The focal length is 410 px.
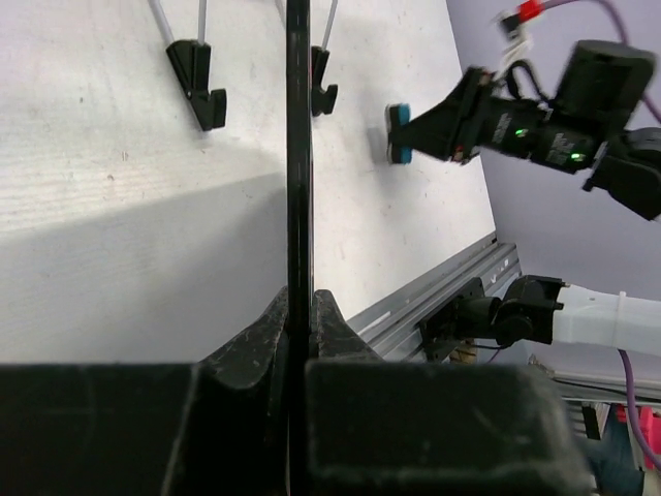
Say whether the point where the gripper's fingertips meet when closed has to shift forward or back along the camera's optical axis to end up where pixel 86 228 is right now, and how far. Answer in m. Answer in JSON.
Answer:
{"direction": "forward", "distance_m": 0.124}

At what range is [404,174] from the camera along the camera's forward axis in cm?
56.5

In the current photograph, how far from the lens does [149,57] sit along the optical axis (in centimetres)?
31.6

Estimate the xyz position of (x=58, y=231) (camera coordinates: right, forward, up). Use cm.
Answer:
(-17.2, 26.1, 1.3)

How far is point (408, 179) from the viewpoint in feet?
1.880

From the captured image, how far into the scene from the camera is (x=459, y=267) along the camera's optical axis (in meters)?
0.660

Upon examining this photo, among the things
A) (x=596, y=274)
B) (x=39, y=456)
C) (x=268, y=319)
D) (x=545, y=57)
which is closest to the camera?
(x=39, y=456)

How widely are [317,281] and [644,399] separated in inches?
27.43

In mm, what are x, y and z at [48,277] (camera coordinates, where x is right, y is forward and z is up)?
(-174, 255, -16)

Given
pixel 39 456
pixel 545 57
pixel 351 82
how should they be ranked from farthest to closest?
pixel 545 57 → pixel 351 82 → pixel 39 456

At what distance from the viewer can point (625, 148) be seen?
0.369 metres

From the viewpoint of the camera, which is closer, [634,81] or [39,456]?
[39,456]

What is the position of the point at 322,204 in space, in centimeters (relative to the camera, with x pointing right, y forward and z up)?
(0.0, 44.3, 5.2)

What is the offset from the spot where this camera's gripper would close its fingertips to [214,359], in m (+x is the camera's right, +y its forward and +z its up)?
(-0.017, -0.065, -0.006)

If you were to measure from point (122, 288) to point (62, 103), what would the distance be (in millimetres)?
131

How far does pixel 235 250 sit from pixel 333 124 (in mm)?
202

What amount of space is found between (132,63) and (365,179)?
282mm

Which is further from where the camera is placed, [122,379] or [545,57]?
[545,57]

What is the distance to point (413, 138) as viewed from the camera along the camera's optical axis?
1.550 ft

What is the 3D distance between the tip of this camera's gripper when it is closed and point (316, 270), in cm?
27.7

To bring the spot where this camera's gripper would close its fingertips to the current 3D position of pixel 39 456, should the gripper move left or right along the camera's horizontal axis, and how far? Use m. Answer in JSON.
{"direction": "left", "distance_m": 0.016}

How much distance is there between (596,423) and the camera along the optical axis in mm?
1000

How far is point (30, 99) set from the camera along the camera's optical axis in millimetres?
257

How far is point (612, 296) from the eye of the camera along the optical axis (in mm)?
485

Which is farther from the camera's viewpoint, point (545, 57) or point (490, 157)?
point (490, 157)

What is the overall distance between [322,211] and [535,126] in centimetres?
23.3

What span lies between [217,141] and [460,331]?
17.37 inches
